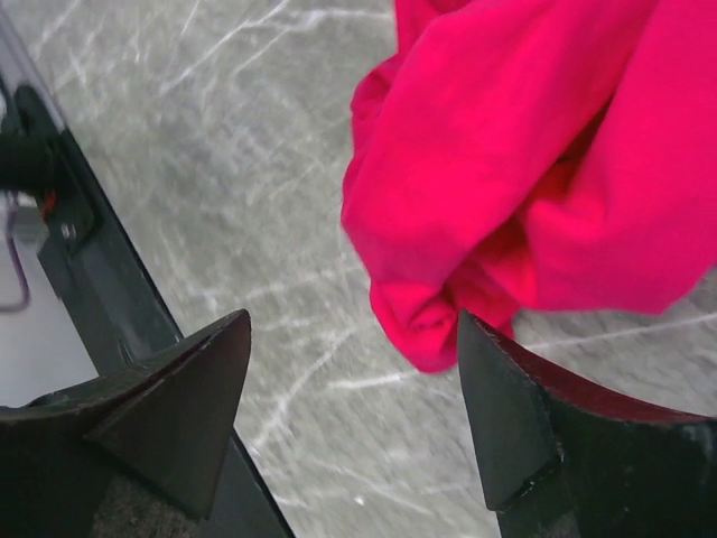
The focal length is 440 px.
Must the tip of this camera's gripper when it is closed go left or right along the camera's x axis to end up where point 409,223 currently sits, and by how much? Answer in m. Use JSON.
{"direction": "right", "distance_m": 0.023}

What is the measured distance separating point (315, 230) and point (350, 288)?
50 millimetres

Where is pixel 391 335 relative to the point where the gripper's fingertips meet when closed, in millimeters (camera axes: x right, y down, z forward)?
(21, 25, 126)

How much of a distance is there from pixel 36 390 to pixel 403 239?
497 mm

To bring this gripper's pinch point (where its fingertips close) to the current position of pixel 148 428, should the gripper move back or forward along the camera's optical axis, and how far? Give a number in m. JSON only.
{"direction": "back", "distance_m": 0.069}

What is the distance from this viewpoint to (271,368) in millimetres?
343

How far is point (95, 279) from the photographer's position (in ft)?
1.44

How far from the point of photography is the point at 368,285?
300 millimetres

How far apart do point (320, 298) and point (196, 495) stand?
0.22 meters

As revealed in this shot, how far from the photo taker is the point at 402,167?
187mm

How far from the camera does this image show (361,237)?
0.727 ft

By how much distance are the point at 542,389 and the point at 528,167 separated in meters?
0.10

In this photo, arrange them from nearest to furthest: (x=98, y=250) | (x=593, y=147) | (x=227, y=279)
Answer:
1. (x=593, y=147)
2. (x=227, y=279)
3. (x=98, y=250)

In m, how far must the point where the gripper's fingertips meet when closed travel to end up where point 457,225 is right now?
0.06

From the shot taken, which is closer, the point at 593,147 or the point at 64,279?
the point at 593,147

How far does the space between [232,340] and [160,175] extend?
0.32 metres

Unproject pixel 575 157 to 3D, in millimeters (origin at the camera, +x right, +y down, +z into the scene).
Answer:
(75, -39, 158)

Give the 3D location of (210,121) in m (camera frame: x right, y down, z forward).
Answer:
(-0.129, -0.120, 0.361)

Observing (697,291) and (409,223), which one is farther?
(697,291)

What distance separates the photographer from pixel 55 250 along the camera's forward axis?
0.47 metres

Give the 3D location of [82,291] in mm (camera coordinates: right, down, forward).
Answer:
(-293, 26, 449)

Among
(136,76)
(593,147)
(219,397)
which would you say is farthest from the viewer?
(136,76)

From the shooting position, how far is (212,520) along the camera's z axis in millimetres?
378

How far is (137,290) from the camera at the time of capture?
1.349ft

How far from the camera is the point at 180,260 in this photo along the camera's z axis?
0.39 m

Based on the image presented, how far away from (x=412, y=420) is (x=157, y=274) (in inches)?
10.45
